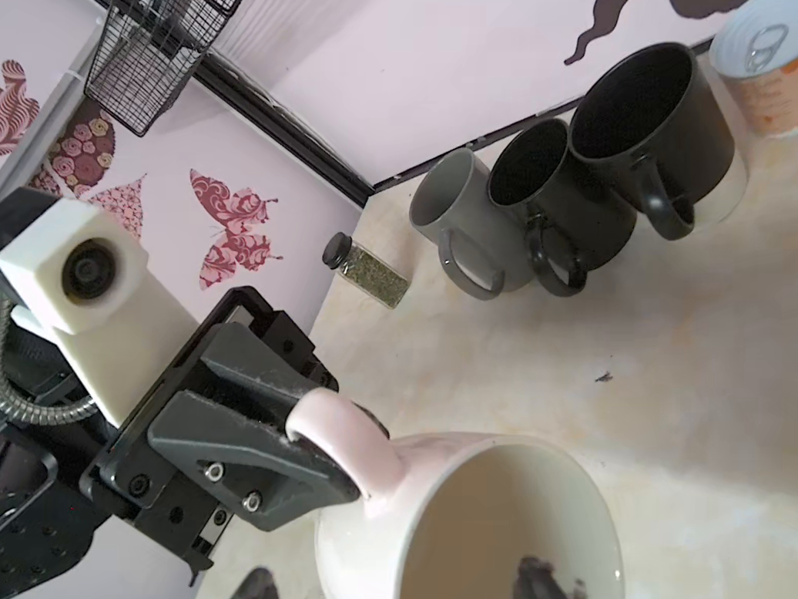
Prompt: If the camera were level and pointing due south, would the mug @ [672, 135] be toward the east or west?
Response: west

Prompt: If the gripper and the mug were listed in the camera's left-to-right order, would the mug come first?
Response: no

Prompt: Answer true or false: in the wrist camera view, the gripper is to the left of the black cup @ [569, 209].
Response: true

